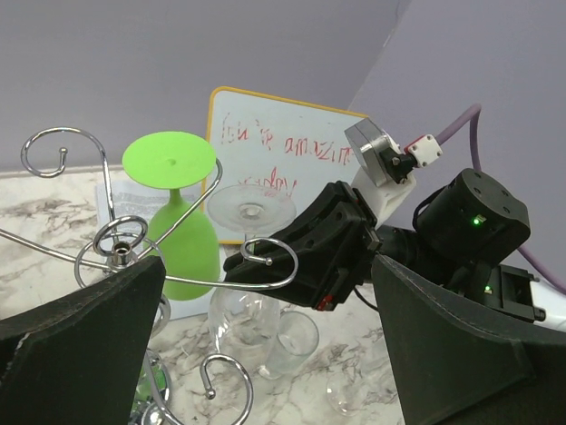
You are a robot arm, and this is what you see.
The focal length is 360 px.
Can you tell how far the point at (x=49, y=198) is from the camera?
62.3 cm
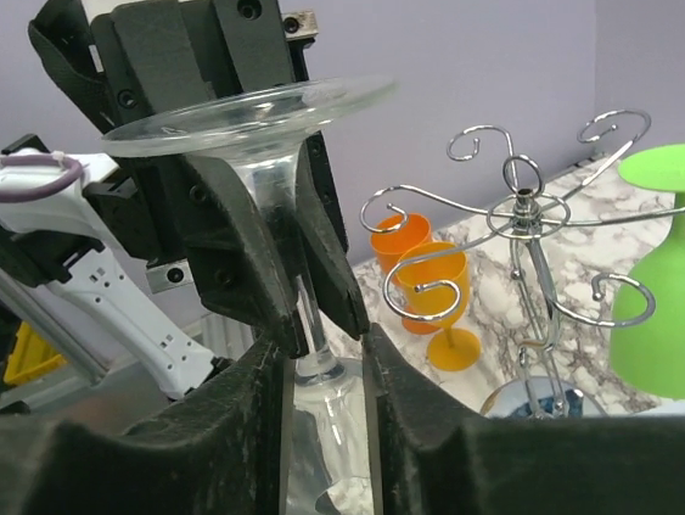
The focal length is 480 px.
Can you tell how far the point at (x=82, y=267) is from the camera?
48.0 cm
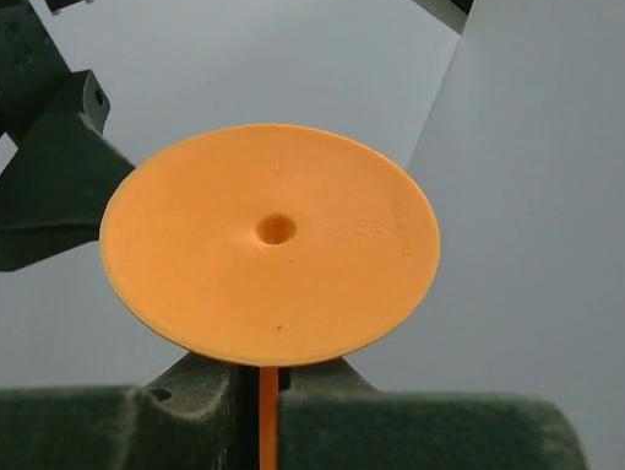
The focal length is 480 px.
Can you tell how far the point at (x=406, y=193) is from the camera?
11.1 cm
